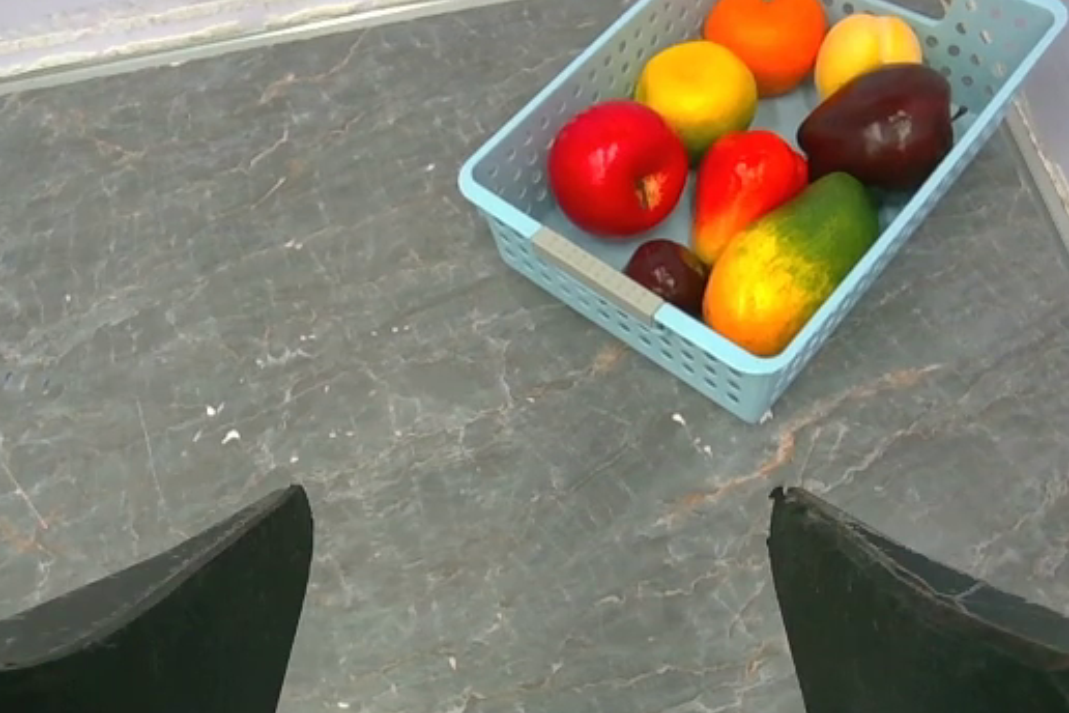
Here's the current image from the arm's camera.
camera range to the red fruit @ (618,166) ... 0.450 meters.
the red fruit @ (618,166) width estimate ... 0.075 meters.
